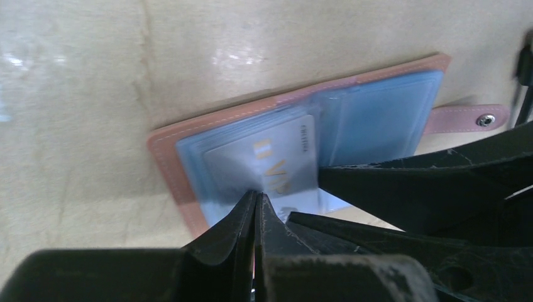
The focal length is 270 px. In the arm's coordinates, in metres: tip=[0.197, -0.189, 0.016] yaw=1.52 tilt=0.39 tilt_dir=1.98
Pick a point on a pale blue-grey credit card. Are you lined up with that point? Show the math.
Pale blue-grey credit card: pixel (270, 156)
Going straight down, the gripper lands at: (249, 183)
Gap right in the image ≈ 0.010 m
Gap up in the image ≈ 0.024 m
Image right, in the arm's axes = (cos(yaw), sin(yaw)) = (cos(1.52), sin(1.52)) = (0.051, 0.999)
Image up, in the arm's axes = (-sin(yaw), cos(yaw)) = (-0.999, 0.051)
Move = gap right × image right + gap up × image up = 0.010 × (0.051, 0.999) + 0.024 × (-0.999, 0.051) = (-0.023, 0.011) m
Goal = tip + move = (0.197, -0.189) + (-0.023, 0.011) = (0.174, -0.178) m
Distance to move = √((-0.023)² + 0.011²) = 0.025 m
Lined up (within 0.02 m)? 0.025 ≥ 0.02, so no
